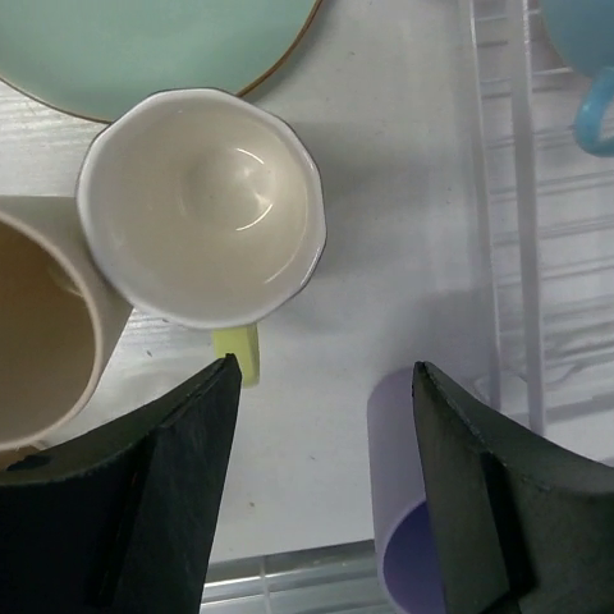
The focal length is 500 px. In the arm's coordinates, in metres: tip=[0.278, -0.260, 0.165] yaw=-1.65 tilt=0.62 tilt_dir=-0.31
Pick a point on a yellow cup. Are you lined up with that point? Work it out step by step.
Yellow cup: pixel (201, 205)
Where the gripper would land if lowered straight down: (294, 267)
Gap right in the picture: about -0.051 m
Gap up in the picture: about 0.037 m
Picture right, in the arm's axes = (cos(yaw), sin(yaw)) = (cos(-1.65), sin(-1.65)) = (-0.079, -0.997)
Picture up, in the arm's axes = (-sin(yaw), cos(yaw)) = (0.997, -0.079)
Move = gap right * picture right + gap up * picture up = -0.051 * (-0.079, -0.997) + 0.037 * (0.997, -0.079) = (0.041, 0.048) m
Target = tip + move = (0.278, -0.260) + (0.041, 0.048) = (0.319, -0.212) m
Distance to move = sqrt(0.041^2 + 0.048^2) = 0.063 m
Lined up (within 0.02 m)? 0.063 >= 0.02, so no
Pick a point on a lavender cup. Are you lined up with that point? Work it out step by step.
Lavender cup: pixel (393, 486)
Where the gripper would land if lowered straight down: (294, 267)
Gap right in the picture: about 0.036 m
Gap up in the picture: about -0.080 m
Picture right, in the arm's axes = (cos(yaw), sin(yaw)) = (cos(-1.65), sin(-1.65)) = (-0.079, -0.997)
Picture up, in the arm's axes = (-sin(yaw), cos(yaw)) = (0.997, -0.079)
Move = gap right * picture right + gap up * picture up = 0.036 * (-0.079, -0.997) + (-0.080) * (0.997, -0.079) = (-0.083, -0.030) m
Target = tip + move = (0.278, -0.260) + (-0.083, -0.030) = (0.195, -0.290) m
Distance to move = sqrt((-0.083)^2 + (-0.030)^2) = 0.088 m
Lined up (within 0.02 m)? 0.088 >= 0.02, so no
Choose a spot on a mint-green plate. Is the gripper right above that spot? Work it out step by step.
Mint-green plate: pixel (129, 51)
Where the gripper would land if lowered straight down: (294, 267)
Gap right in the picture: about -0.081 m
Gap up in the picture: about 0.112 m
Picture right, in the arm's axes = (cos(yaw), sin(yaw)) = (cos(-1.65), sin(-1.65)) = (-0.079, -0.997)
Picture up, in the arm's axes = (-sin(yaw), cos(yaw)) = (0.997, -0.079)
Move = gap right * picture right + gap up * picture up = -0.081 * (-0.079, -0.997) + 0.112 * (0.997, -0.079) = (0.118, 0.072) m
Target = tip + move = (0.278, -0.260) + (0.118, 0.072) = (0.396, -0.188) m
Distance to move = sqrt(0.118^2 + 0.072^2) = 0.138 m
Lined up (within 0.02 m)? 0.138 >= 0.02, so no
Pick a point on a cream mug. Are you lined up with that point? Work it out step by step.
Cream mug: pixel (1, 331)
Where the gripper would land if lowered straight down: (294, 267)
Gap right in the picture: about -0.132 m
Gap up in the picture: about -0.011 m
Picture right, in the arm's axes = (cos(yaw), sin(yaw)) = (cos(-1.65), sin(-1.65)) = (-0.079, -0.997)
Picture up, in the arm's axes = (-sin(yaw), cos(yaw)) = (0.997, -0.079)
Move = gap right * picture right + gap up * picture up = -0.132 * (-0.079, -0.997) + (-0.011) * (0.997, -0.079) = (-0.001, 0.132) m
Target = tip + move = (0.278, -0.260) + (-0.001, 0.132) = (0.277, -0.128) m
Distance to move = sqrt((-0.001)^2 + 0.132^2) = 0.132 m
Lined up (within 0.02 m)? 0.132 >= 0.02, so no
